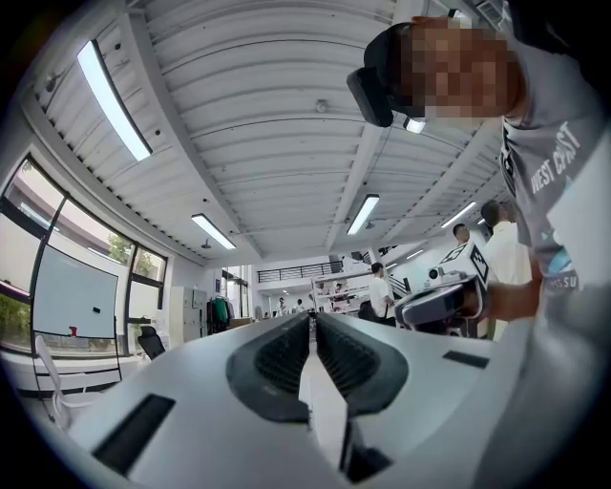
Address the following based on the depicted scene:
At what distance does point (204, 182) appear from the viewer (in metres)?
1.41

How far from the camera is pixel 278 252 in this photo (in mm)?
4147

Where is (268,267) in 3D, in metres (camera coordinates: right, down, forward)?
(-1.454, 0.893, 5.190)

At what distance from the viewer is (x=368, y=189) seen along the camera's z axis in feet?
7.48

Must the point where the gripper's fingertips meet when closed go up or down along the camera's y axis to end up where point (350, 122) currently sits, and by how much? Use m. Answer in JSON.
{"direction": "up", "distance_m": 1.340}

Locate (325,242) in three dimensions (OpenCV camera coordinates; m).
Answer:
(0.485, -0.049, 4.083)

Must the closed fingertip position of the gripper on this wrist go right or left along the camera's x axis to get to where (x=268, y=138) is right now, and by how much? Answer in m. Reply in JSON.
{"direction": "left", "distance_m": 0.422}

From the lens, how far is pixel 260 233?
308.1 cm

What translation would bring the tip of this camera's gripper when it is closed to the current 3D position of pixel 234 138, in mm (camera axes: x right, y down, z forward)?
(-776, -1149, 1102)

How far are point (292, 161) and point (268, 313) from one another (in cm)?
521.0

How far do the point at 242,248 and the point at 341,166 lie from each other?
10.390 feet

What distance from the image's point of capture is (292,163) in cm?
165.4

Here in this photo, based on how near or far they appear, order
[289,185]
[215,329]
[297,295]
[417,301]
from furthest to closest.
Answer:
1. [297,295]
2. [215,329]
3. [289,185]
4. [417,301]

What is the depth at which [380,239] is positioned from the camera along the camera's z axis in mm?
4244

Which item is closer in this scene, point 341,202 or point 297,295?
point 341,202

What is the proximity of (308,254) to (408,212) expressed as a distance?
289.9 centimetres

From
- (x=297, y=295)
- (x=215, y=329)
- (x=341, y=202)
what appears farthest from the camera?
(x=297, y=295)

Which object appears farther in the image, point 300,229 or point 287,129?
point 300,229

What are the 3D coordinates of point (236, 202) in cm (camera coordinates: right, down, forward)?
(-113.8, -65.0, 210.5)

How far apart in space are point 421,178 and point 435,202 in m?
1.38

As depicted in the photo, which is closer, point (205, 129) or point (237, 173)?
point (205, 129)

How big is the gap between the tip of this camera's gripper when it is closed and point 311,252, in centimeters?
406.2

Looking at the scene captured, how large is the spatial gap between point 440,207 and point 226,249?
592.8 cm

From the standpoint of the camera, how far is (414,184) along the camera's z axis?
87.89 inches

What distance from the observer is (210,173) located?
1.51 metres

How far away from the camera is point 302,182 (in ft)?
6.47

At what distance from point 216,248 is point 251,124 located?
10.712ft
